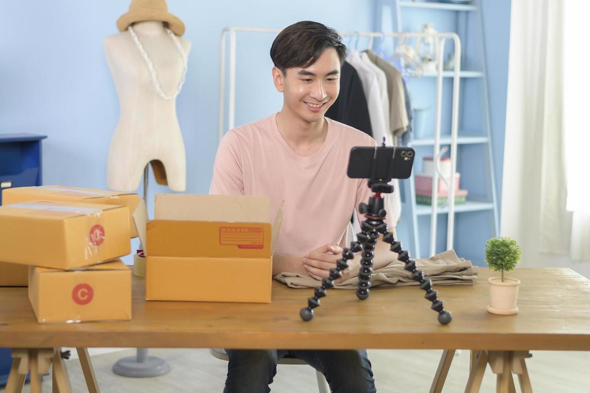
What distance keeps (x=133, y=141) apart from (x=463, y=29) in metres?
2.45

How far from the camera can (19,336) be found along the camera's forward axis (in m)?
1.48

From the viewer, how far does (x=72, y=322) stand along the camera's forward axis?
154 cm

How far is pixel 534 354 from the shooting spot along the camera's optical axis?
12.9 ft

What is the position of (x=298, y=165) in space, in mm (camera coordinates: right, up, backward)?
(8, 83, -2181)

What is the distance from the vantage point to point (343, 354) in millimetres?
1941

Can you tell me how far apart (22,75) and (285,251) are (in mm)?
1745

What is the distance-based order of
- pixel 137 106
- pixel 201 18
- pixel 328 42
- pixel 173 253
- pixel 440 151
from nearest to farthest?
pixel 173 253, pixel 328 42, pixel 137 106, pixel 201 18, pixel 440 151

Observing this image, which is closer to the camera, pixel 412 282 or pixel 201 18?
pixel 412 282

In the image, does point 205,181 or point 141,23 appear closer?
point 141,23

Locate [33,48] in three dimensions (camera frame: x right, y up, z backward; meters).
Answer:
(-1.09, 0.62, -3.37)

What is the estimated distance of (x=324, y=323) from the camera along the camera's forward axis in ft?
5.20

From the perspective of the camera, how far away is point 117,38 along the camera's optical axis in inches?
126

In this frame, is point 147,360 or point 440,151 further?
point 440,151

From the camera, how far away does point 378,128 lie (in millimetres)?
3695

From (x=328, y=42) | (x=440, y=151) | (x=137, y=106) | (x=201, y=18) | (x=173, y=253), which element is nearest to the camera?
(x=173, y=253)

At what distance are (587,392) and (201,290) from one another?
225 cm

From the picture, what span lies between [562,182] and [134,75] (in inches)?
94.9

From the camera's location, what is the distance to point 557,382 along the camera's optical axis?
3.44m

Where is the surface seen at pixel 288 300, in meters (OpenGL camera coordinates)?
(-0.01, -0.22, -1.74)

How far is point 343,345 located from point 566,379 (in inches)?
89.7

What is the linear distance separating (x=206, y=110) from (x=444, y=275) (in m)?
2.20

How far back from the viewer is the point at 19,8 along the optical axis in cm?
331
